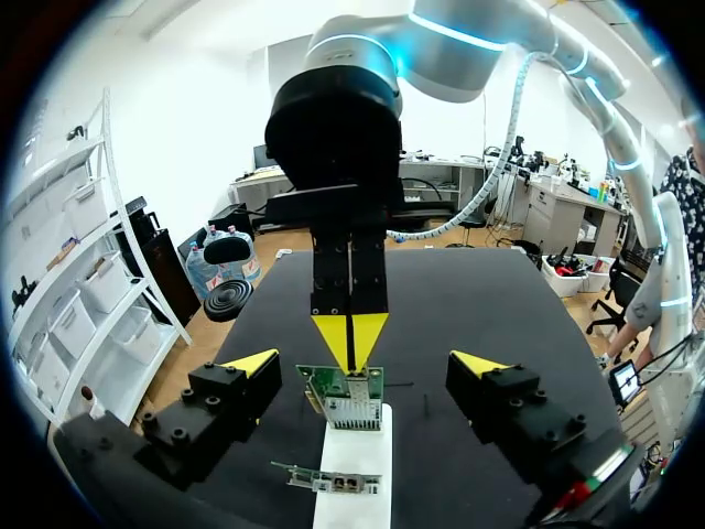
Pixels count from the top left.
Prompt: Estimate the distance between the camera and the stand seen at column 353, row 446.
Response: 0.211 m

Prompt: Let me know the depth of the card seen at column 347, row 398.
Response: 0.169 m

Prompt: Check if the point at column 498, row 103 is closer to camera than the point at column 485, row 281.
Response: No

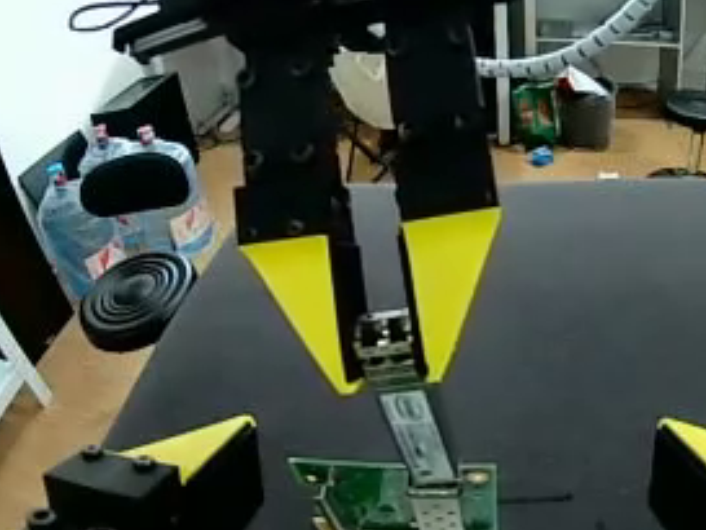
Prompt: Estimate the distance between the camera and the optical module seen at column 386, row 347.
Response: 0.125 m

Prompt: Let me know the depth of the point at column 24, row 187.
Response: 1.898 m

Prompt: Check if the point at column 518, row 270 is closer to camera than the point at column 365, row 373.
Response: No

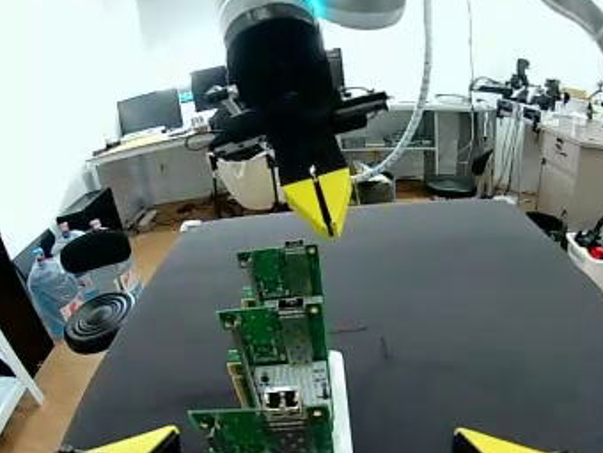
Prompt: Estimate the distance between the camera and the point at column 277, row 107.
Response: 0.269 m

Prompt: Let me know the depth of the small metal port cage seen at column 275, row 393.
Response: 0.146 m

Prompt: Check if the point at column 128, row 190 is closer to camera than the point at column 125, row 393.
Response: No

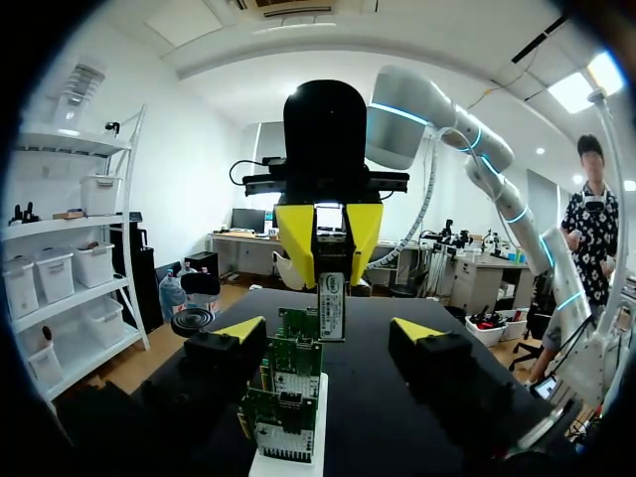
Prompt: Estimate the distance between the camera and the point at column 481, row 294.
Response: 1.562 m

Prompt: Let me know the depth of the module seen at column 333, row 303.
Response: 0.096 m

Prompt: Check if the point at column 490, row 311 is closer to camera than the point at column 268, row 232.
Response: Yes

